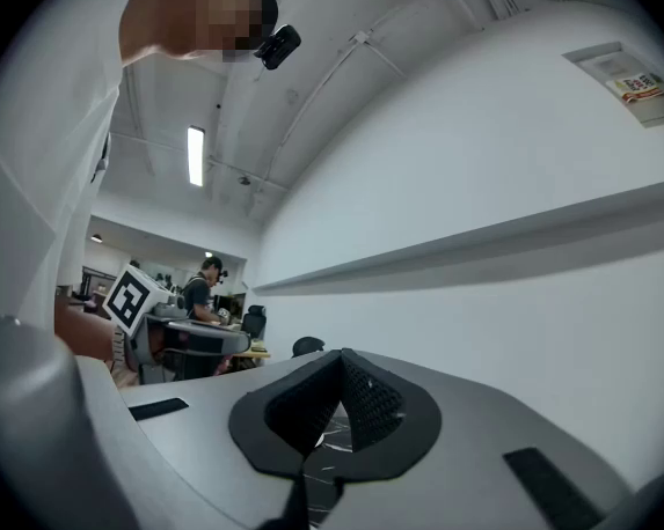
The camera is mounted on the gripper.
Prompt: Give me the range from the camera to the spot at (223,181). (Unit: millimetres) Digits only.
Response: 2988

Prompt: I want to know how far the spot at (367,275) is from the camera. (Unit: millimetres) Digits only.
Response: 1075

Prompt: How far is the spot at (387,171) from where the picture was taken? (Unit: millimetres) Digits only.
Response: 920

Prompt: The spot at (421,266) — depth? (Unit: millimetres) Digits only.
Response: 781

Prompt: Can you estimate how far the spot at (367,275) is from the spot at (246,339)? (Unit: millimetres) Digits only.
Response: 935

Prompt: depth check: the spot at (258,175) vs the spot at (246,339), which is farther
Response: spot at (258,175)

